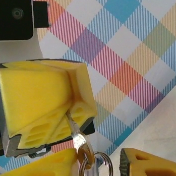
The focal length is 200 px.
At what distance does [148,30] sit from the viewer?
659mm

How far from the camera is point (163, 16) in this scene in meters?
0.648

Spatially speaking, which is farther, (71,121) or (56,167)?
(71,121)

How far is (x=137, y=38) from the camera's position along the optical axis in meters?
0.665

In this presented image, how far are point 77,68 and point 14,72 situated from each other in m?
0.030

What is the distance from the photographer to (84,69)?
0.105 m

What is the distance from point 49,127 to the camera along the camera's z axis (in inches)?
4.05

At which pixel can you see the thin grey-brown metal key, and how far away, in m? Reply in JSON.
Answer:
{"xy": [74, 130], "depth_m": 0.093}

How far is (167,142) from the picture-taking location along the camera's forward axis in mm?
482

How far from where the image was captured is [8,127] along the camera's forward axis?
0.095m

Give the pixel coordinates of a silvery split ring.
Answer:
(82, 175)

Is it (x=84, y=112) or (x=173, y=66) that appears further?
(x=173, y=66)

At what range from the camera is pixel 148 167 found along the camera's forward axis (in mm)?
71

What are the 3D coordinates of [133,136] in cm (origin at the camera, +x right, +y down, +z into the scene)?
(14.8, 15.7, 63.3)

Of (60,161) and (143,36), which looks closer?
(60,161)

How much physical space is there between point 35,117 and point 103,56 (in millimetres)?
605

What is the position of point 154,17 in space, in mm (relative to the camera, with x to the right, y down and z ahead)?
(221, -237, 648)

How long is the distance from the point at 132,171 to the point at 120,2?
0.653 metres

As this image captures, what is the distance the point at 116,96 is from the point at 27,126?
2.082 feet
